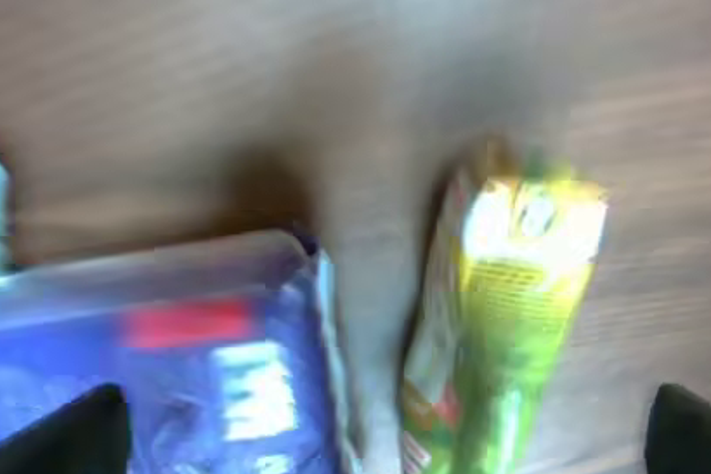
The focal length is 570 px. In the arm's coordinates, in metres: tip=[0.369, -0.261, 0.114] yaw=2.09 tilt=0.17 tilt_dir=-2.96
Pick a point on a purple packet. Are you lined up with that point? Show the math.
Purple packet: pixel (169, 381)
Spot straight below the gripper: (357, 206)
Error right in the image ≈ -0.059 m
Error up in the image ≈ -0.039 m
Image right, in the arm's axes = (cos(yaw), sin(yaw)) = (cos(2.09), sin(2.09)) = (-0.496, 0.868)
Image up, in the arm's axes = (-sin(yaw), cos(yaw)) = (-0.868, -0.496)
Move = error right × image right + error up × image up = -0.059 × (-0.496, 0.868) + (-0.039) × (-0.868, -0.496) = (0.063, -0.032) m
Goal = tip + move = (0.369, -0.261) + (0.063, -0.032) = (0.432, -0.293) m
Length of the move = √(0.063² + (-0.032)²) = 0.071 m
Lined up (within 0.02 m)? 0.071 ≥ 0.02, so no
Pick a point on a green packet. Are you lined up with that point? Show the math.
Green packet: pixel (503, 335)
Spot straight below the gripper: (357, 206)
Error right in the image ≈ 0.043 m
Error up in the image ≈ -0.022 m
Image right, in the arm's axes = (cos(yaw), sin(yaw)) = (cos(2.09), sin(2.09)) = (-0.496, 0.868)
Image up, in the arm's axes = (-sin(yaw), cos(yaw)) = (-0.868, -0.496)
Move = error right × image right + error up × image up = 0.043 × (-0.496, 0.868) + (-0.022) × (-0.868, -0.496) = (-0.002, 0.048) m
Goal = tip + move = (0.369, -0.261) + (-0.002, 0.048) = (0.367, -0.213) m
Length of the move = √((-0.002)² + 0.048²) = 0.048 m
Lined up (within 0.02 m)? 0.048 ≥ 0.02, so no
